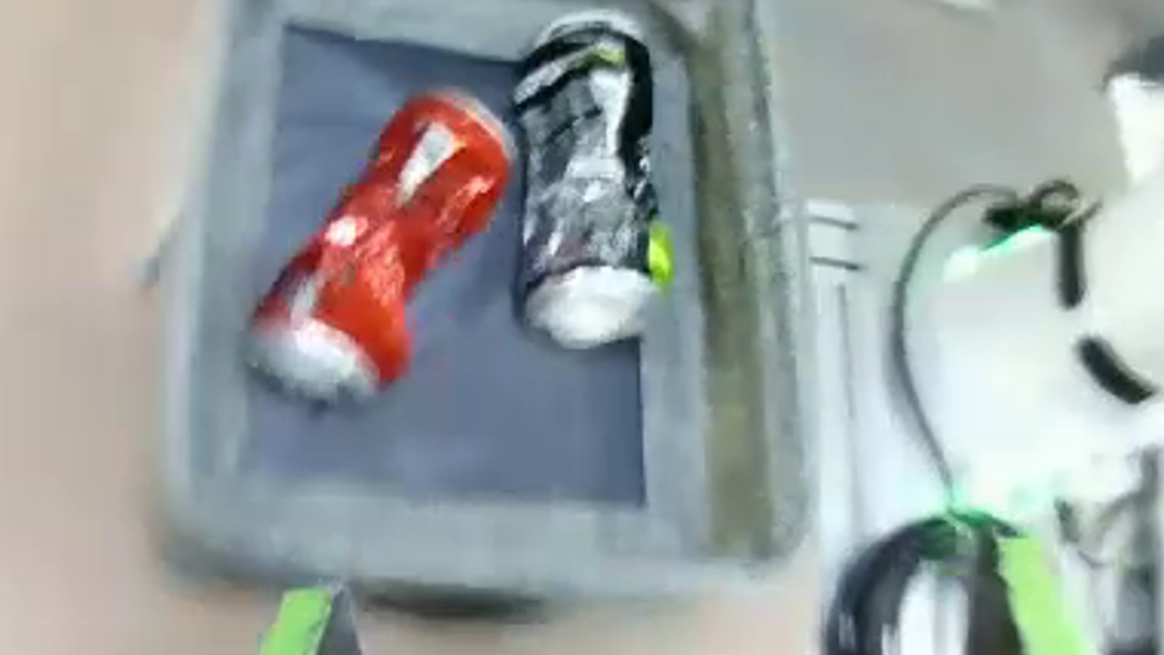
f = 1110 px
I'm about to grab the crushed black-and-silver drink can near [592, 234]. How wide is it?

about 0.050 m

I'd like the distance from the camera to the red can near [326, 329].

about 0.385 m

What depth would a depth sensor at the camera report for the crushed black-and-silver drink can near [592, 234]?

about 0.419 m

